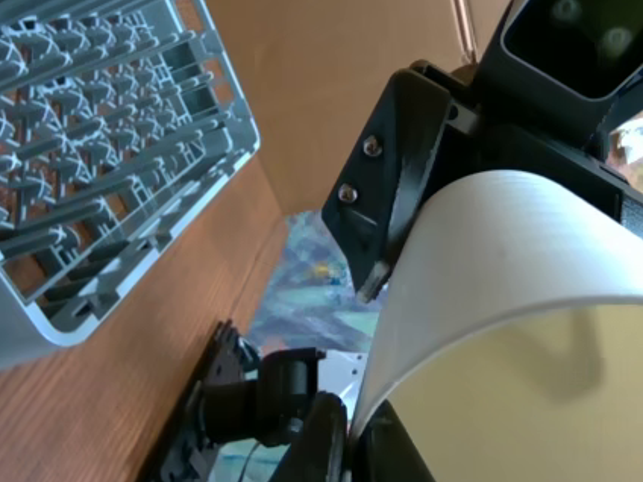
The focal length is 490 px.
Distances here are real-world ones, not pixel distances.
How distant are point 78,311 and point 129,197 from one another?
216 millimetres

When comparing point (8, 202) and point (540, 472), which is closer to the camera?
point (540, 472)

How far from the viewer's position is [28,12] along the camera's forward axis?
0.438 m

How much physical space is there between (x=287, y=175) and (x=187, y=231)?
1.115ft

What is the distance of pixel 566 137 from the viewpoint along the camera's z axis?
188 millimetres

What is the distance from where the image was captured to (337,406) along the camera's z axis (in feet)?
0.282

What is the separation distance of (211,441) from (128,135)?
34.2 cm

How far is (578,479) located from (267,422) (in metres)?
0.395

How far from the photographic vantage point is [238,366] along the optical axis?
2.160 feet

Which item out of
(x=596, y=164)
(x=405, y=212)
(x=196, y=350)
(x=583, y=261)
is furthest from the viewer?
(x=196, y=350)

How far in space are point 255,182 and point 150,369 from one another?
476 mm

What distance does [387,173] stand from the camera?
6.16 inches

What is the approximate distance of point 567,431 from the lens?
0.391ft

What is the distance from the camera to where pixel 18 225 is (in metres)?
0.411

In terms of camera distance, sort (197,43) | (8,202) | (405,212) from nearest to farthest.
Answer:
(405,212) → (8,202) → (197,43)

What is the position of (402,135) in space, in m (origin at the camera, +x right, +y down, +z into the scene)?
(0.026, -0.033, 0.155)

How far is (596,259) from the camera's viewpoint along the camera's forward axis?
80 millimetres

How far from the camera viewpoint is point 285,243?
39.64 inches

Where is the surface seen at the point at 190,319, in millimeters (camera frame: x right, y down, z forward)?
(-162, 97, 625)

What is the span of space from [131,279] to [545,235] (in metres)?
0.347

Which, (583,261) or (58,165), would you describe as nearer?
(583,261)

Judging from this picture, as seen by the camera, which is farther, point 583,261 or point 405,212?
point 405,212

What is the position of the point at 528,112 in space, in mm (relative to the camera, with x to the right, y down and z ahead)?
(81, -50, 188)
